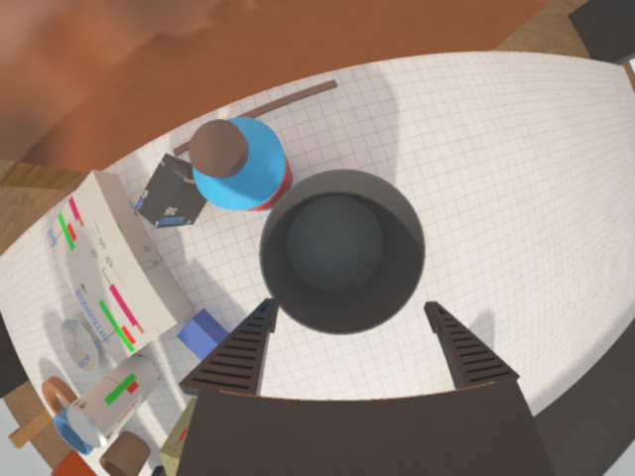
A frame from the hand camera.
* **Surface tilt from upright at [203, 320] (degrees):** 1
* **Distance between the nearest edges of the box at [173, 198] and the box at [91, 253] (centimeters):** 4
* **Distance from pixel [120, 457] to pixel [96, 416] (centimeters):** 19
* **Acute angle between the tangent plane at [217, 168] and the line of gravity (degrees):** 90
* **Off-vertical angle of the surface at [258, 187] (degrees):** 34
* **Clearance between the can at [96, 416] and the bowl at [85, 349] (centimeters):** 4
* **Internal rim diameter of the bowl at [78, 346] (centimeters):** 8
